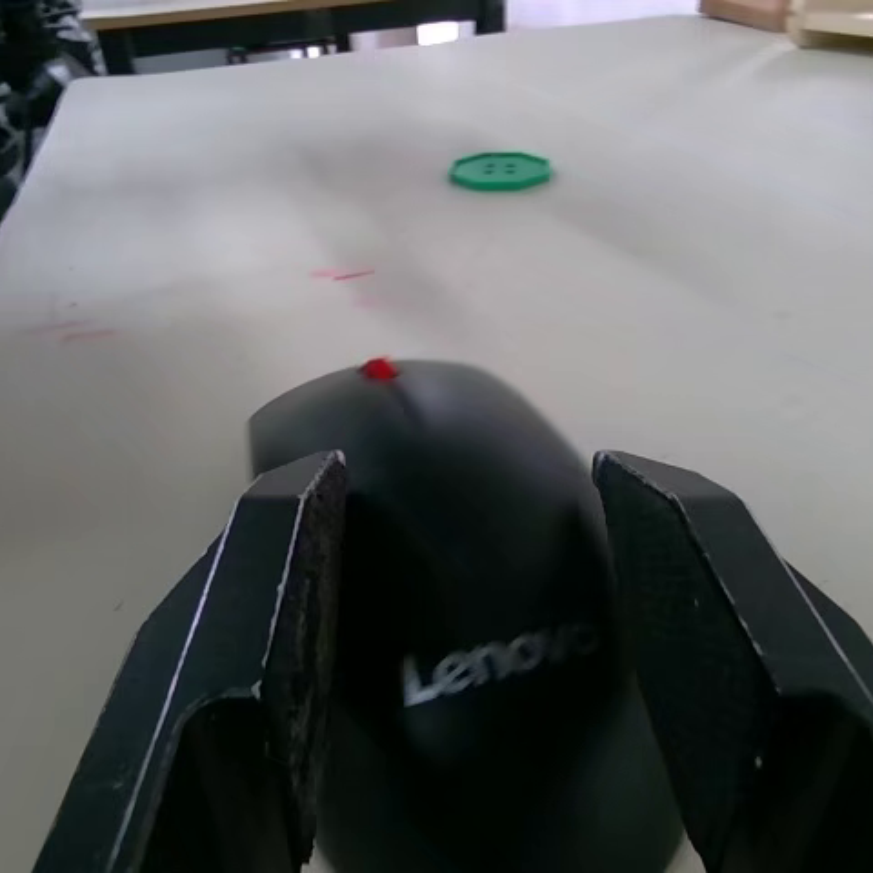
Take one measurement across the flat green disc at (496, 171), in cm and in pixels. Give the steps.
True span ≈ 4.6 cm
Edges: (448, 171), (553, 171)
Span in pixels = 553 - 448 = 105 px
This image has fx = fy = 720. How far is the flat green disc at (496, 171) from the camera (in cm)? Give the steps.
Depth = focal length * true span / span in pixels = 720 * 4.6 / 105 = 31.5 cm
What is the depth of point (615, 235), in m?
0.255
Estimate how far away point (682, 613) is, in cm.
7.2
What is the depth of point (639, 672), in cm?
8.4
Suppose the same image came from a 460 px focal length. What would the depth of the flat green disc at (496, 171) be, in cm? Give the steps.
Depth = focal length * true span / span in pixels = 460 * 4.6 / 105 = 20.2 cm
